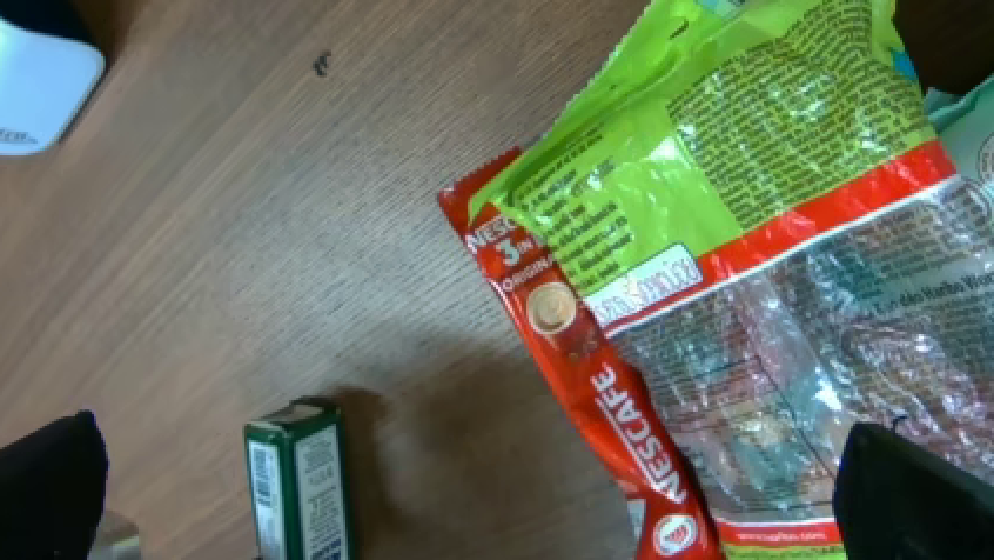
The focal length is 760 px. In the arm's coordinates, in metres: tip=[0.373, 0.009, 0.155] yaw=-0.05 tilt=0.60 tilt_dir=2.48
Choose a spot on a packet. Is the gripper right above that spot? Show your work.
Packet: pixel (750, 205)
Where the gripper would land: (703, 269)
Gap right in the picture ≈ 0.013 m
Gap up in the picture ≈ 0.019 m
Picture right, in the arm's axes = (cos(yaw), sin(yaw)) = (cos(-0.05), sin(-0.05)) = (0.999, -0.050)
Picture up, in the arm's axes = (-sin(yaw), cos(yaw)) = (0.050, 0.999)
Move = gap right × picture right + gap up × picture up = 0.013 × (0.999, -0.050) + 0.019 × (0.050, 0.999) = (0.014, 0.018) m
Target = tip + move = (0.373, 0.009) + (0.014, 0.018) = (0.387, 0.027) m
Distance to move = √(0.014² + 0.018²) = 0.023 m
Lined up (within 0.02 m)? 0.023 ≥ 0.02, so no
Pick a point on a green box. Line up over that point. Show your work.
Green box: pixel (297, 441)
Where the gripper would land: (703, 269)
Gap right in the picture ≈ -0.158 m
Gap up in the picture ≈ -0.089 m
Picture right, in the arm's axes = (cos(yaw), sin(yaw)) = (cos(-0.05), sin(-0.05)) = (0.999, -0.050)
Picture up, in the arm's axes = (-sin(yaw), cos(yaw)) = (0.050, 0.999)
Move = gap right × picture right + gap up × picture up = -0.158 × (0.999, -0.050) + (-0.089) × (0.050, 0.999) = (-0.162, -0.081) m
Target = tip + move = (0.373, 0.009) + (-0.162, -0.081) = (0.211, -0.072) m
Distance to move = √((-0.162)² + (-0.081)²) = 0.181 m
Lined up before moving (within 0.02 m)? 0.181 ≥ 0.02, so no
